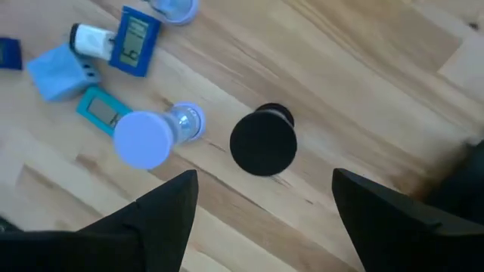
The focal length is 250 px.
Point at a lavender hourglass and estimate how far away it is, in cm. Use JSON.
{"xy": [147, 136], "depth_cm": 17.6}
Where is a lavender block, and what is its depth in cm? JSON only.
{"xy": [57, 72], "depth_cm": 25.2}
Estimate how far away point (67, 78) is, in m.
0.253
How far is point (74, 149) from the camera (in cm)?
29.9
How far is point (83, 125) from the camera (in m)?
0.291
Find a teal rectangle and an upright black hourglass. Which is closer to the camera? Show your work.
Teal rectangle: at (102, 109), depth ≈ 27.1 cm
Upright black hourglass: at (263, 142), depth ≈ 16.8 cm
Comparison: 16.8 < 27.1
Answer: upright black hourglass
